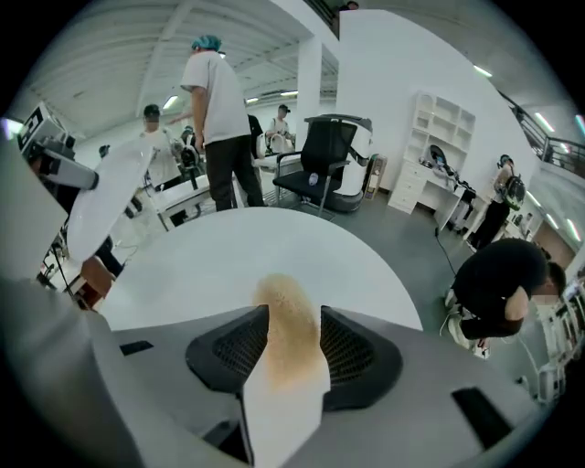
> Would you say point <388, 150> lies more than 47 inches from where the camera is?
Yep.
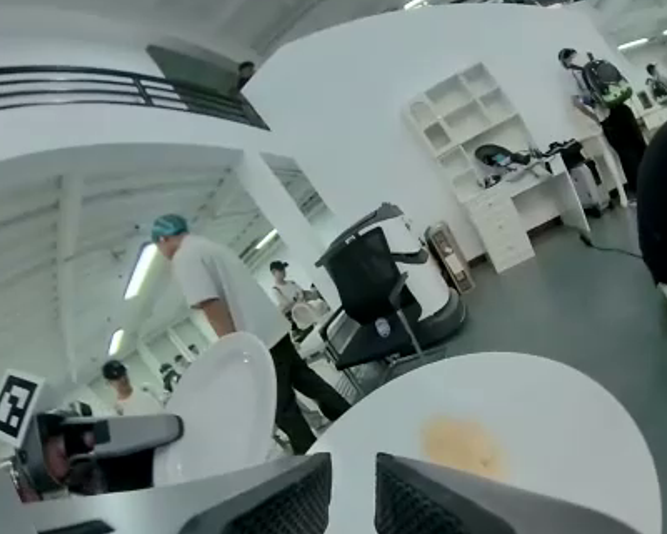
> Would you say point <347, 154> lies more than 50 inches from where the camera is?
Yep.
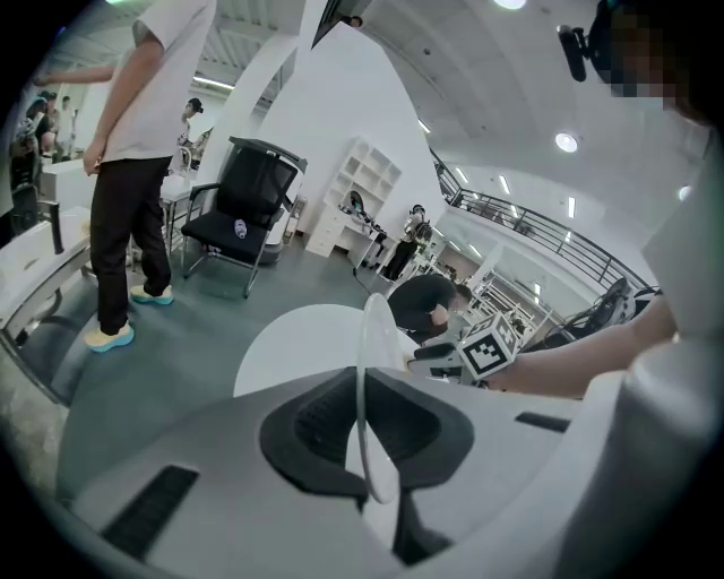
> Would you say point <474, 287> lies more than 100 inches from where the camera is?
Yep.
